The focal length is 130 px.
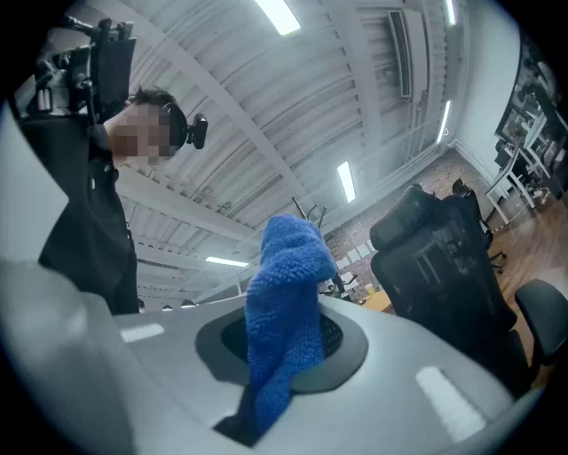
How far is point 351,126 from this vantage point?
181.3 centimetres

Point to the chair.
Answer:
(444, 258)

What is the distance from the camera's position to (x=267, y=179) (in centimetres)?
218.8

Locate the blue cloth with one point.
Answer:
(284,293)

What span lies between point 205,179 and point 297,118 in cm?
158.2

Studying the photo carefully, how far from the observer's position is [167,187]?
5.206 ft

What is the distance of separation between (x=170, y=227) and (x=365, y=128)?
4052 mm

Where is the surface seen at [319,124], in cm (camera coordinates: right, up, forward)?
(48.3, 148.5, 168.0)

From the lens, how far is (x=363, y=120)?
1.721m

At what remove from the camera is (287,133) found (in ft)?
5.496

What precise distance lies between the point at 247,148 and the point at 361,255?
3261mm

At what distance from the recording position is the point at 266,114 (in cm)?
137.5

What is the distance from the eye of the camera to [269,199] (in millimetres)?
2578

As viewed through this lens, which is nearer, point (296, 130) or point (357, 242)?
point (296, 130)

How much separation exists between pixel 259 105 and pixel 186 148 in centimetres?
104.1

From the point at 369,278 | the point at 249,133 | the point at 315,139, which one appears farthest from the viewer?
the point at 369,278

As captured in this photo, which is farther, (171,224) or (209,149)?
(171,224)

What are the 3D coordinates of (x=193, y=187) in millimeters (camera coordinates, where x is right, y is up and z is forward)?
(-1429, 589, 1774)

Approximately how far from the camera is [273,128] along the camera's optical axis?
1553 millimetres
